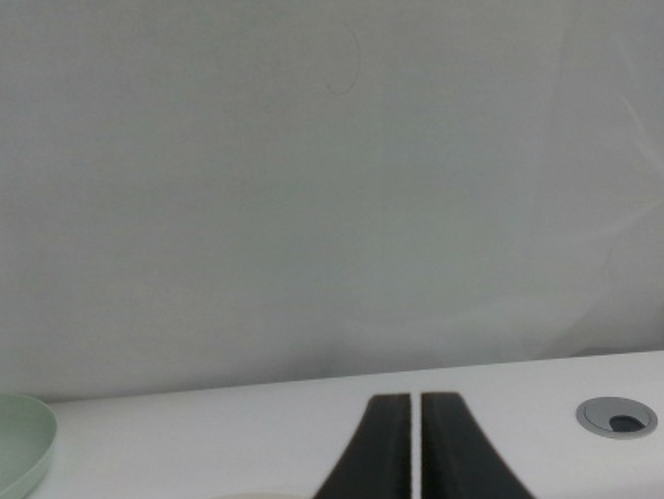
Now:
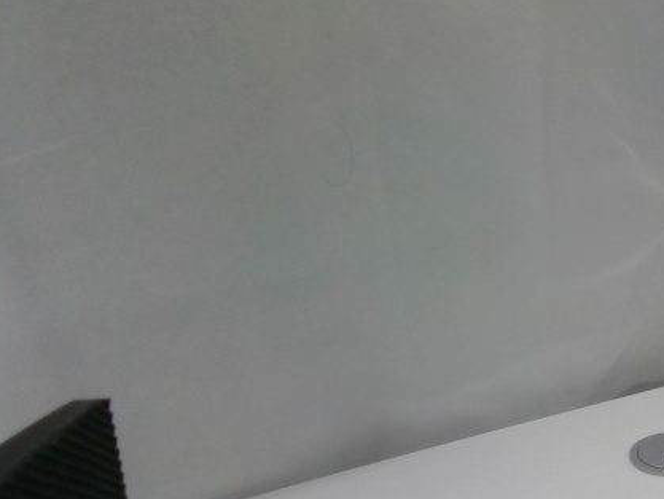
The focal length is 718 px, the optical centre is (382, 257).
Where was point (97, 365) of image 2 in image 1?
[59, 232]
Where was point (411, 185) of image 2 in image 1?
[413, 108]
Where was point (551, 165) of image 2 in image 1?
[557, 115]
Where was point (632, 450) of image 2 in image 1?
[580, 408]
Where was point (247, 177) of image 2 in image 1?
[247, 66]
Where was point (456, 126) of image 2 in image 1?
[470, 56]
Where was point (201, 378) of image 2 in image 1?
[164, 265]
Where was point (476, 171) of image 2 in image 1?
[482, 107]
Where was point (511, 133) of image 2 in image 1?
[525, 74]
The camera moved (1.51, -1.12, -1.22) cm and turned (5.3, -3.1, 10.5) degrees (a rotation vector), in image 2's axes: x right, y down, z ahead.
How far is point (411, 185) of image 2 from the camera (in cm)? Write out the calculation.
Same point in image 1: (413, 108)
Lens distortion: small
Corrected for the turn = (413, 108) rotated by (-5.3, 3.1, -10.5) degrees = (430, 169)
Shift in x = 430 − 411 = 19 px
Pixels from centre = 430 − 382 = 48 px
Depth = (focal length × move right − pixels from centre × move ahead) ÷ shift = (718 × 1.51 − 48 × (-1.22)) ÷ 19 = (1084.18 − (-58.56)) ÷ 19 = 1142.74 ÷ 19 = 60.1 cm
